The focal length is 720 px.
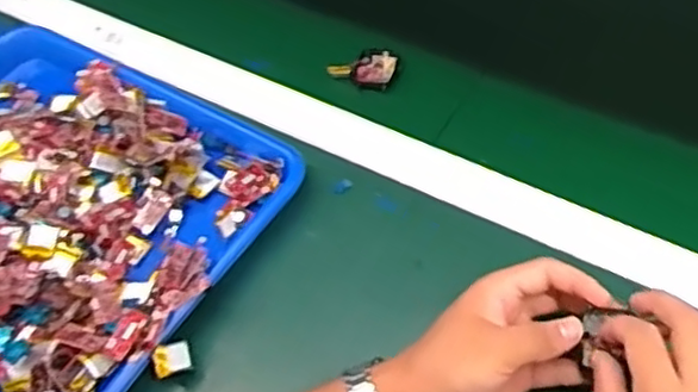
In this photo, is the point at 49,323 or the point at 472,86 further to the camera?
the point at 472,86

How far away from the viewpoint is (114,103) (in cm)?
62.2

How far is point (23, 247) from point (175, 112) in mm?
146

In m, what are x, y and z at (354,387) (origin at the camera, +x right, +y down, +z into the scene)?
(0.007, 0.108, 0.438)

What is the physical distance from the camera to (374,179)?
59.1 centimetres

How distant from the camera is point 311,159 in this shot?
580 millimetres

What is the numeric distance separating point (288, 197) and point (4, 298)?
7.36 inches

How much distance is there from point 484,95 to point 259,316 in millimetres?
253

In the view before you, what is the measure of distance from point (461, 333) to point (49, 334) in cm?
26.8

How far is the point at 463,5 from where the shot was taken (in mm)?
1194

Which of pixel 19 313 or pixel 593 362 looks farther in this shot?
pixel 19 313

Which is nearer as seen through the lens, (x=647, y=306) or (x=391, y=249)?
(x=647, y=306)

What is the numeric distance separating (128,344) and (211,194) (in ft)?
0.420

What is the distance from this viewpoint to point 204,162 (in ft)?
1.958

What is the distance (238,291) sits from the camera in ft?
1.759

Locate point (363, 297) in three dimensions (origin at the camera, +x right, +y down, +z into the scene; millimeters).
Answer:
(16, 76, 573)

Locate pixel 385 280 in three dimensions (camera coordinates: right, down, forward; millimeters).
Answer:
(32, 64, 577)

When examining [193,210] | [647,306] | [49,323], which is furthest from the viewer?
[193,210]

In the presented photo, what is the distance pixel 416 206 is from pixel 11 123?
31.4cm

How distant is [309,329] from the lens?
559 millimetres

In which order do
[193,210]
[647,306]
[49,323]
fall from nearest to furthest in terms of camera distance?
[647,306] < [49,323] < [193,210]

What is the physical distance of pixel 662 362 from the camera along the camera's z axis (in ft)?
1.191

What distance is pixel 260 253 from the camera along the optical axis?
543 mm
